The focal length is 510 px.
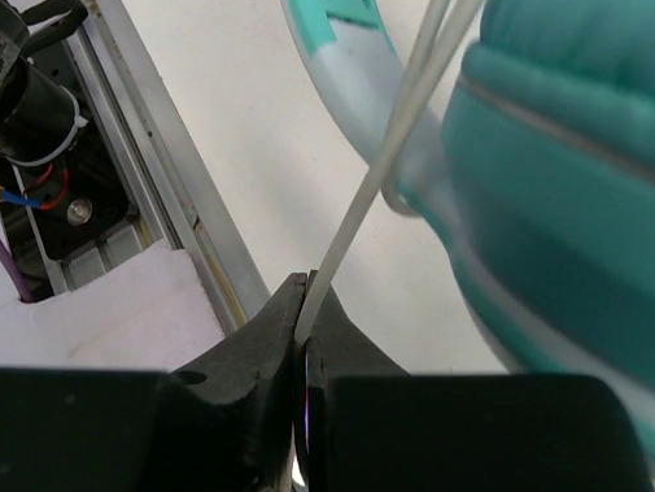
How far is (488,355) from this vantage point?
277 mm

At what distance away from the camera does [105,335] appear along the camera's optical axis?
33.2 centimetres

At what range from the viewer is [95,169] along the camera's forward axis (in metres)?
0.360

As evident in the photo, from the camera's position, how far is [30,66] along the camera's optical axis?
32.6 centimetres

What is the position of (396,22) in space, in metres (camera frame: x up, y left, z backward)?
(0.155, -0.048, -0.346)

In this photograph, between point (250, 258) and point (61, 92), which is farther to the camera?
point (61, 92)

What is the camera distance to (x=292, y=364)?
0.088 m

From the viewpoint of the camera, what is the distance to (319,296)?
4.75 inches

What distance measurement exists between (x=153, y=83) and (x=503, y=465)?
0.412 meters

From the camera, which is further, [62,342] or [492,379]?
[62,342]

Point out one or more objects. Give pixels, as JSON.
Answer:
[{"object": "cord", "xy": [396, 146]}]

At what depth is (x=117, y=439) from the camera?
0.105 feet

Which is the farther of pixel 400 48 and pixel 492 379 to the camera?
pixel 400 48

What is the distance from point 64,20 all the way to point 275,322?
36.6 cm

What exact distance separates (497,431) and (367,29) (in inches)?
4.18

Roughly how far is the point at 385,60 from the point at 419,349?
0.655 feet

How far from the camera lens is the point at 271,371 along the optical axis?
0.262 feet

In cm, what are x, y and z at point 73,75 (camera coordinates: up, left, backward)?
(13.3, 19.9, -39.1)
